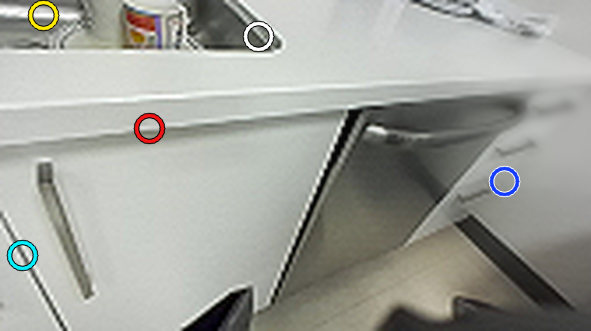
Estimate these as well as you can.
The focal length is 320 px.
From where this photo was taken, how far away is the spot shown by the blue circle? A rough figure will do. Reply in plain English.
I'd estimate 139 centimetres.
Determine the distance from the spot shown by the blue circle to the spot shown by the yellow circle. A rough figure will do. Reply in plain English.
Around 163 centimetres.
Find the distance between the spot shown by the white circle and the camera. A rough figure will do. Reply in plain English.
It's roughly 54 centimetres from the lens.
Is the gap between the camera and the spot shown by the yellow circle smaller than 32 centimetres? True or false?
false
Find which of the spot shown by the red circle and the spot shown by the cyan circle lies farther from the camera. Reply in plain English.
My answer is the spot shown by the cyan circle.
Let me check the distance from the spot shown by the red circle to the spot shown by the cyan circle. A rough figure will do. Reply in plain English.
Best guess: 25 centimetres.
